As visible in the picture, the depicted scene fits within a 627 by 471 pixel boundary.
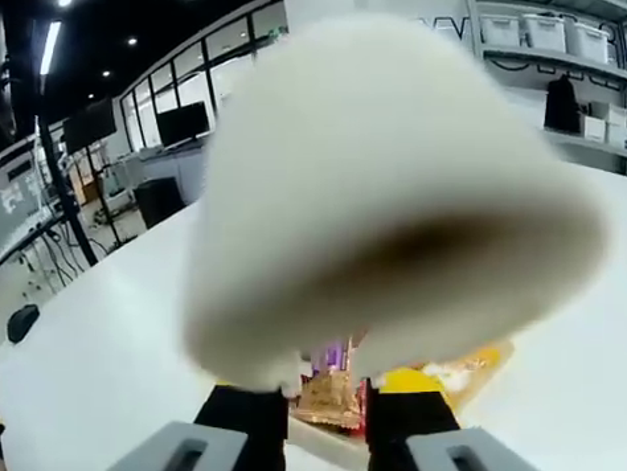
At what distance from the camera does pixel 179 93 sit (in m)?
3.922

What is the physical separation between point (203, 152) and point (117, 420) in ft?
6.749

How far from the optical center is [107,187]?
3.440 meters

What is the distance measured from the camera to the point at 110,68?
3.160 metres

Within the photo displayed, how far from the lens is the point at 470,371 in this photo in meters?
0.153

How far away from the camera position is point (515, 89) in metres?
1.374

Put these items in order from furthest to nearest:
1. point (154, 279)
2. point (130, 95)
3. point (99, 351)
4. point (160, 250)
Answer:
point (130, 95)
point (160, 250)
point (154, 279)
point (99, 351)

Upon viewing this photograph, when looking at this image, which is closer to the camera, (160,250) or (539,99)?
(160,250)

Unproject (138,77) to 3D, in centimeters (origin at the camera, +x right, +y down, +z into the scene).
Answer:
(-343.0, -306.1, 399.4)

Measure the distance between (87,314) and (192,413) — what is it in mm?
282

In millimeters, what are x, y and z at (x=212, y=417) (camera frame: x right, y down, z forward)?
(-29, 52, 64)

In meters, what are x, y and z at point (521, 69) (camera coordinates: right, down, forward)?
(1.705, -1.382, 1.515)

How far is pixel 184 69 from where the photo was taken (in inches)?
143.46

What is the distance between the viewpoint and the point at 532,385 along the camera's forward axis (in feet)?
0.476

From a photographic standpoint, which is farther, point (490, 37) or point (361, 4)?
point (361, 4)

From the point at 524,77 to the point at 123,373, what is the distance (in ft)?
9.049

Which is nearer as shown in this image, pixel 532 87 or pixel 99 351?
pixel 99 351

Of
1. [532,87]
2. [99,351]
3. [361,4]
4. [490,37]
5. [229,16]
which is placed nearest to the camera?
[99,351]

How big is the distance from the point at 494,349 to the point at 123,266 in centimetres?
55.7

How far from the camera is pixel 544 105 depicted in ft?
4.265

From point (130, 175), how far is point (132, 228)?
5.057 ft

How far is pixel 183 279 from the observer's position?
0.367 meters

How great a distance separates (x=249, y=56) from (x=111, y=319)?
378.7 centimetres
